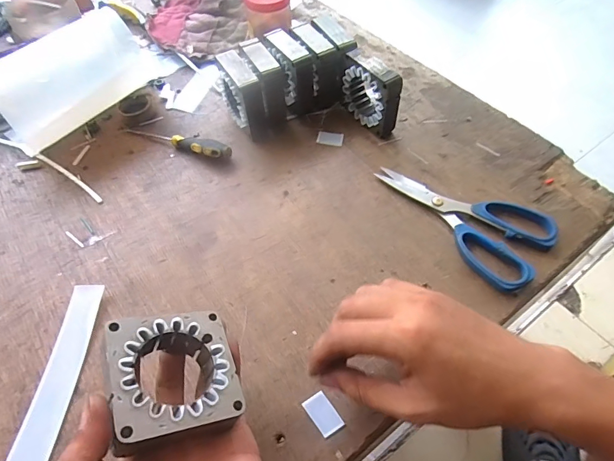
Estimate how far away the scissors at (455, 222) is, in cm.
40.3
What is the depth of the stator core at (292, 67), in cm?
48.7
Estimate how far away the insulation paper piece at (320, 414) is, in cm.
30.9
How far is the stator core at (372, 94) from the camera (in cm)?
45.8
